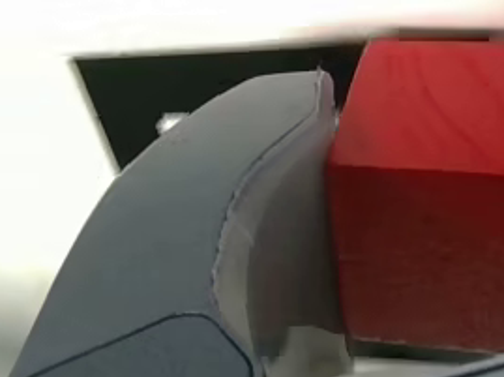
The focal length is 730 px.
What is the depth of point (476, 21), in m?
0.15
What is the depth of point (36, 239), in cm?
21.6
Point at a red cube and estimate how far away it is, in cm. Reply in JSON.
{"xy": [461, 192], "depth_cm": 10.5}
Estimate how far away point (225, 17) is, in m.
0.16
